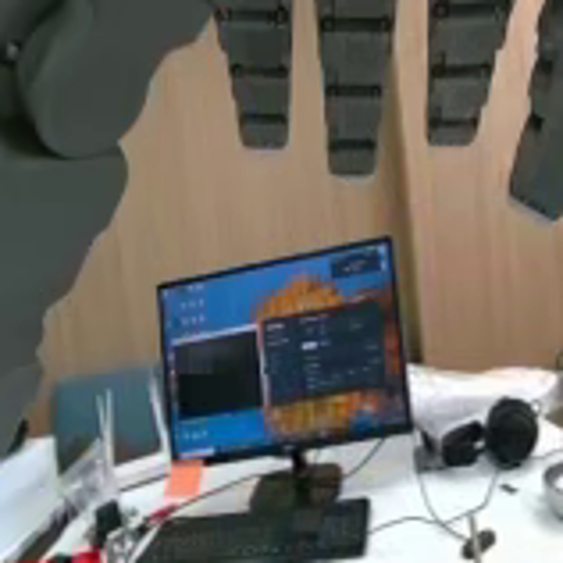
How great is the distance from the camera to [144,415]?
256.5 centimetres

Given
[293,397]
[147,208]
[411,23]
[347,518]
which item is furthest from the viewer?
[147,208]

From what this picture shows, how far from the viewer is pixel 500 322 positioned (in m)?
2.546

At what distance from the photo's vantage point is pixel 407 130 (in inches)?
99.91

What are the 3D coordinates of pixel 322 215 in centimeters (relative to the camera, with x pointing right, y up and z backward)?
(23.6, 27.9, -278.2)

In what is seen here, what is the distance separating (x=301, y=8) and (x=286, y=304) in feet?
6.743

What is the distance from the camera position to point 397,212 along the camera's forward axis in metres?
2.774

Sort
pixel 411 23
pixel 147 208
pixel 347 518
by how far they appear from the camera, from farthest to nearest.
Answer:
pixel 147 208
pixel 411 23
pixel 347 518

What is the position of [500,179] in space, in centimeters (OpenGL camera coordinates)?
(117.5, 41.2, -254.2)

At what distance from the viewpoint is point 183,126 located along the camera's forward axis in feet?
9.187

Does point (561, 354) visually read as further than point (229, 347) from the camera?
Yes

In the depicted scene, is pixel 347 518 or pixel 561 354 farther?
pixel 561 354

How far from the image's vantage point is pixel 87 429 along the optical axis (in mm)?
2595

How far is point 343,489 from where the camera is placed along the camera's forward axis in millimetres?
1051

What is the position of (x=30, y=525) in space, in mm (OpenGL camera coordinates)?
(-619, -456, -1237)

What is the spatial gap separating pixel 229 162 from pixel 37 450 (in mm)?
1745

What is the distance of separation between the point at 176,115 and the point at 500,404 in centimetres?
225.7

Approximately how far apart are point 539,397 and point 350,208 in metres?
1.777

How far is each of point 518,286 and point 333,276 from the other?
74.05 inches

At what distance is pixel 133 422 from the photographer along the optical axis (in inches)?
101.17

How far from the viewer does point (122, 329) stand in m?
2.826

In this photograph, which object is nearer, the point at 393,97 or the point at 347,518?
the point at 347,518

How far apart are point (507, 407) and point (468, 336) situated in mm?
1638
